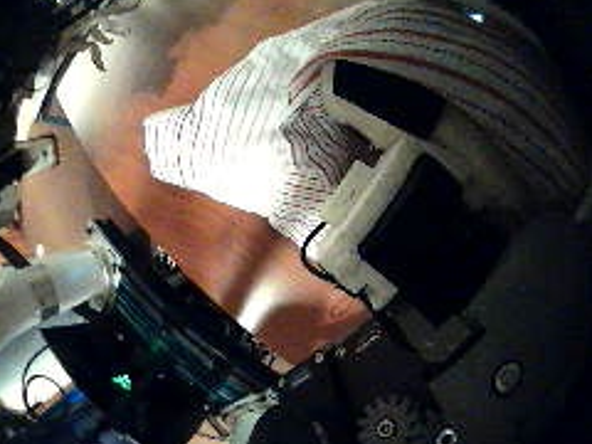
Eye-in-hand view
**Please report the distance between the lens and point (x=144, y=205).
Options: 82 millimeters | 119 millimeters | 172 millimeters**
172 millimeters

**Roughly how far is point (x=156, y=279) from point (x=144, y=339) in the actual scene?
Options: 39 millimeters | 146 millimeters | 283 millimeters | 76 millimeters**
146 millimeters

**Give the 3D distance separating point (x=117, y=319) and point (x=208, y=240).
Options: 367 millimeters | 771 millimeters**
367 millimeters

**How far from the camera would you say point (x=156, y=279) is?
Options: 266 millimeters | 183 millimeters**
266 millimeters

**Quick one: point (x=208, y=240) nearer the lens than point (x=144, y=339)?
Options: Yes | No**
Yes

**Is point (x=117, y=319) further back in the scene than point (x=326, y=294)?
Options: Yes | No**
Yes

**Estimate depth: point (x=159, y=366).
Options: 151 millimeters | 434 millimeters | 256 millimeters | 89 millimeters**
256 millimeters

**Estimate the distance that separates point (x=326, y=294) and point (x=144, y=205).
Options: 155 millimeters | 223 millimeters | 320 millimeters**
223 millimeters

